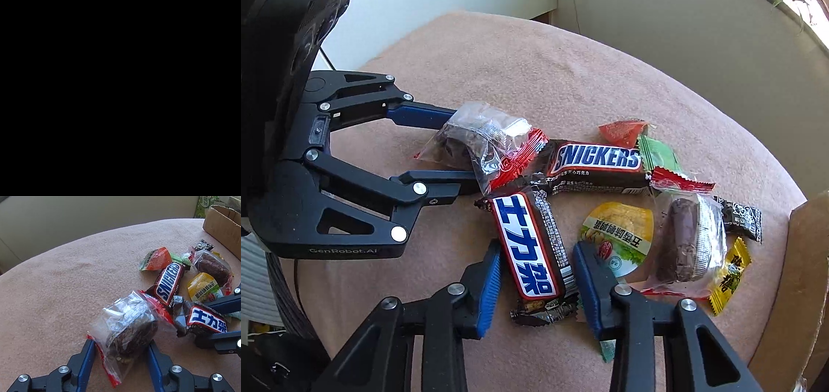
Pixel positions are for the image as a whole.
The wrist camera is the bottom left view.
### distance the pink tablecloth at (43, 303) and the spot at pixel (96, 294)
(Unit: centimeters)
Roughly 6.6 cm in a straight line.

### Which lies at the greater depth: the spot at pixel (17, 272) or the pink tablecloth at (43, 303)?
Looks like the spot at pixel (17, 272).

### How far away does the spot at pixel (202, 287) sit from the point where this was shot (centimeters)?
It's roughly 14.1 cm from the lens.

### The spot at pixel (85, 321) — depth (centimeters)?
Maybe 13.5 cm.

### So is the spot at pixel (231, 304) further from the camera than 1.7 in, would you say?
Yes.

